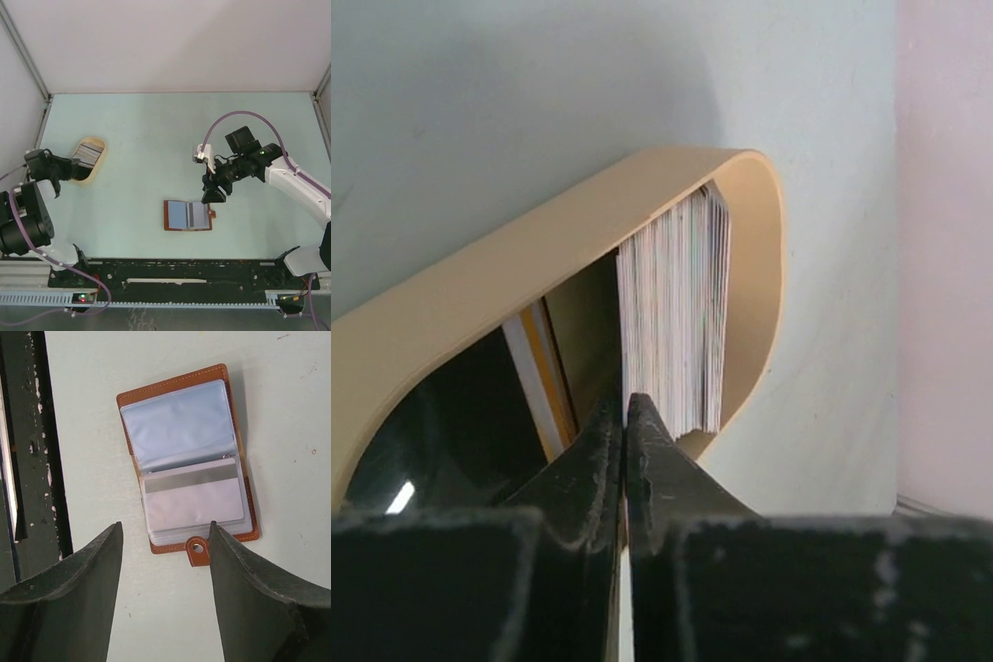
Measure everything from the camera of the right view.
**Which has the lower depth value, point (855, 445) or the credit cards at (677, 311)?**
The credit cards at (677, 311)

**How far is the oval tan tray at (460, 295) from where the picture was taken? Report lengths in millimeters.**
133 mm

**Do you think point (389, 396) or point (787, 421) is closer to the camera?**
Point (389, 396)

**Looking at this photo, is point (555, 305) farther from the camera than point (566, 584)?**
Yes

